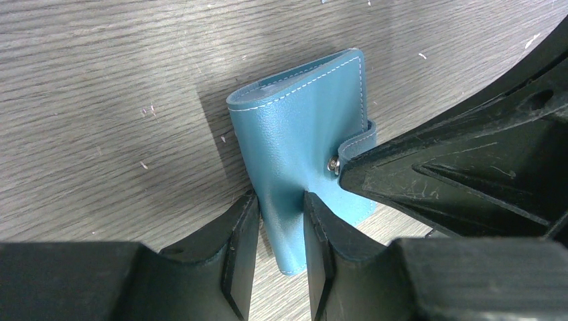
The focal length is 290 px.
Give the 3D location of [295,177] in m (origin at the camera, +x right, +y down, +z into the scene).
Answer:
(0.005, 0.008, 0.134)

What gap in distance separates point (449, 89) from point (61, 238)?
253 mm

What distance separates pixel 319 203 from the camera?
4.73 inches

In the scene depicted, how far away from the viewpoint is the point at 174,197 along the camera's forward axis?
0.419ft

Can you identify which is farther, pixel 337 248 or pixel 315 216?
pixel 315 216

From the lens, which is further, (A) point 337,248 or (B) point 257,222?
(B) point 257,222

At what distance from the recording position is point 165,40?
0.106 meters

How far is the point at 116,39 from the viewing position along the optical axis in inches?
3.84

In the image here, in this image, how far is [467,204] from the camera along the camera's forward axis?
123 millimetres

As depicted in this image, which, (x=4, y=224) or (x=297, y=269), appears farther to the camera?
(x=297, y=269)

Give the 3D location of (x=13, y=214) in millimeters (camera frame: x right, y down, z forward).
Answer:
(-92, 18, 98)

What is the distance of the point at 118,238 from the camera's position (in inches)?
4.72

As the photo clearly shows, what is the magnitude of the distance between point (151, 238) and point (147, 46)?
8.0 centimetres

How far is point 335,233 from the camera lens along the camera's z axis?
0.088 m

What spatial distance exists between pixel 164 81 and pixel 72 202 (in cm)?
5.7

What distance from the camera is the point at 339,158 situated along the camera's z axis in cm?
14.7

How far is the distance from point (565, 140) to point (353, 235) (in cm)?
8.3

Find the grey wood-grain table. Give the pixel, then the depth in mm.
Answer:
(101, 101), 101 mm
